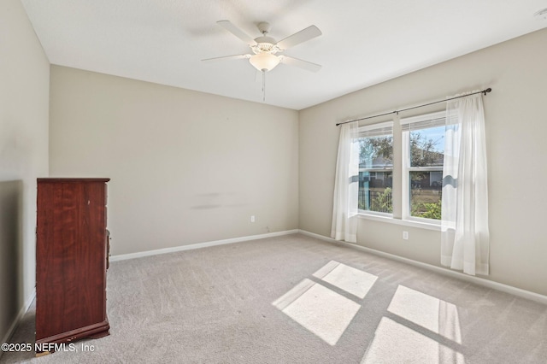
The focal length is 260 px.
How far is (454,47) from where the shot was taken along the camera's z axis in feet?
9.39

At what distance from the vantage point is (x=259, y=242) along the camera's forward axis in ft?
15.8

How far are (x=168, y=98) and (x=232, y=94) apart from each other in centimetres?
106

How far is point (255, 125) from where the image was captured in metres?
5.07

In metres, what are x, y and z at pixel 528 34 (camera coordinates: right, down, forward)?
(2.55, -1.48, 2.59)

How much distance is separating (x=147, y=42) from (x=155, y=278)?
268 cm

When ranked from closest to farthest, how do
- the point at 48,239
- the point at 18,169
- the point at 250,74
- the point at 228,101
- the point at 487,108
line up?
the point at 48,239, the point at 18,169, the point at 487,108, the point at 250,74, the point at 228,101

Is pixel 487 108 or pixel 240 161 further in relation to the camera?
pixel 240 161

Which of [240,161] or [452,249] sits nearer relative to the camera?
[452,249]

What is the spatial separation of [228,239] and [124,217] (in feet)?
5.71

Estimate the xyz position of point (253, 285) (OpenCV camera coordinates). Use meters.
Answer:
(-0.23, 1.17, 2.91)

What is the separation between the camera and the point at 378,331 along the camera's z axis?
6.72 ft

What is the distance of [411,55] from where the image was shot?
10.1 feet

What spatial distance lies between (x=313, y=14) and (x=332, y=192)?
314 cm

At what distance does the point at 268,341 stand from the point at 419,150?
3.15 metres

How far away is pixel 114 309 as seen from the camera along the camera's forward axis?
236 cm

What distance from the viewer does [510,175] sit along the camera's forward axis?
273cm

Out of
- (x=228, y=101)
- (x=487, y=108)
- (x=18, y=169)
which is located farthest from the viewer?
(x=228, y=101)

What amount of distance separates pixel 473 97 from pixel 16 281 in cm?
479

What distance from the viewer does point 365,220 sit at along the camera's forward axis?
425cm

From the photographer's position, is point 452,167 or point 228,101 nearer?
point 452,167

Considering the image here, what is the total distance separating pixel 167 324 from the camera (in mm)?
2150

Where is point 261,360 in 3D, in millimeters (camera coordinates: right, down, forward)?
(-77, 1194, 1734)
